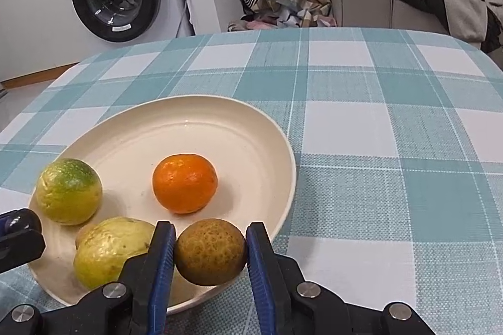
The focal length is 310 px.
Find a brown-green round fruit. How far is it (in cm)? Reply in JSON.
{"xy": [210, 255], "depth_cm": 10.7}
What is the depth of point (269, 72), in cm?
33.2
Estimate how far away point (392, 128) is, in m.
0.222
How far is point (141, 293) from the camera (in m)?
0.077
